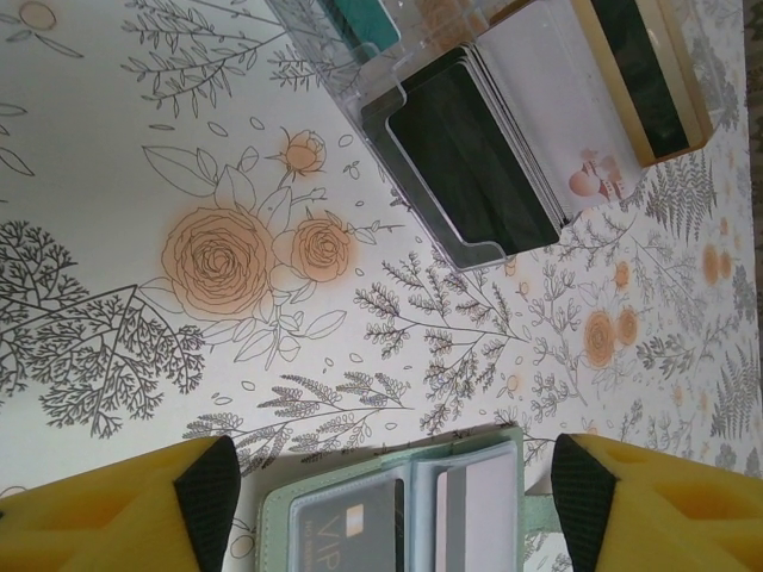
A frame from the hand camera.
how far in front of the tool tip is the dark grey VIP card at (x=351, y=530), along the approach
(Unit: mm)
The dark grey VIP card at (x=351, y=530): 53 mm.

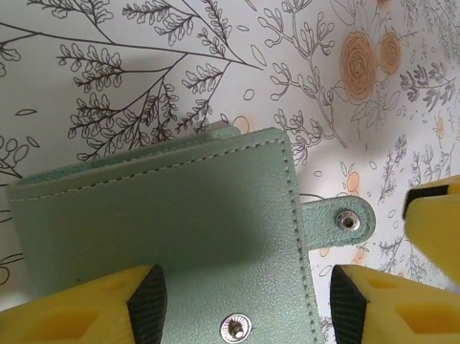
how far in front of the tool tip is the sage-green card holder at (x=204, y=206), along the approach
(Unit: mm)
The sage-green card holder at (x=204, y=206): 9 mm.

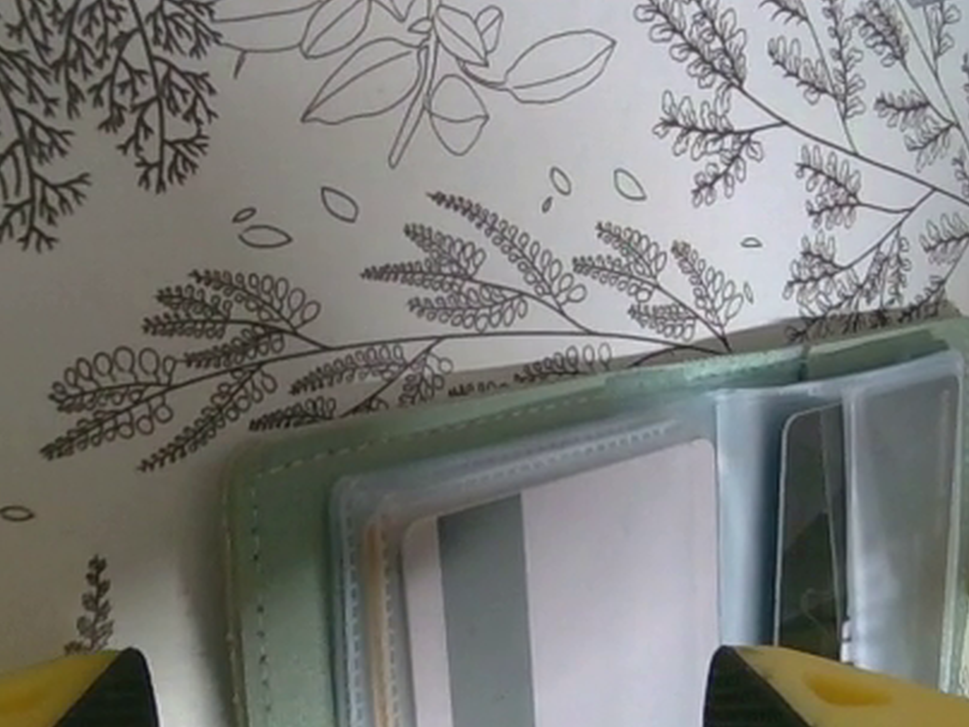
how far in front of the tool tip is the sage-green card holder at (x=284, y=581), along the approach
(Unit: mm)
The sage-green card holder at (x=284, y=581): 19 mm.

